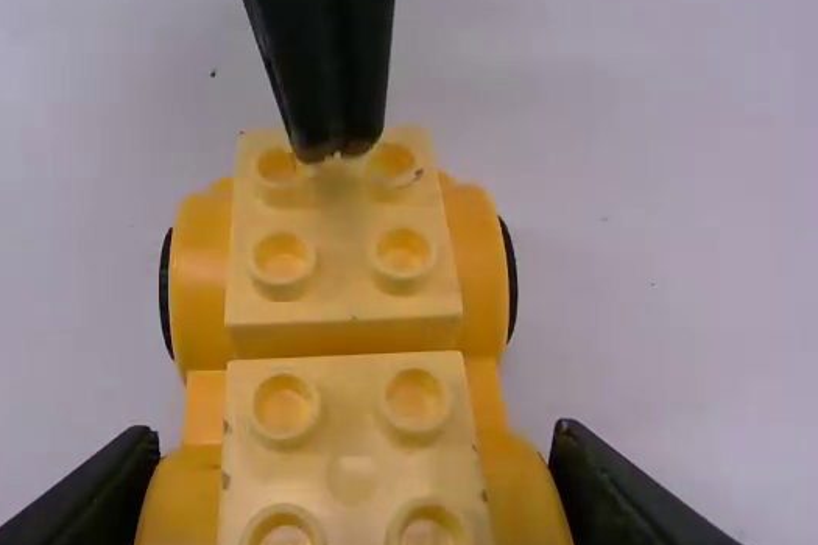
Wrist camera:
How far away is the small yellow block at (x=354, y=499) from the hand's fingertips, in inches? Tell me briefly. The small yellow block at (x=354, y=499) is located 1.0 inches from the end effector's fingertips.
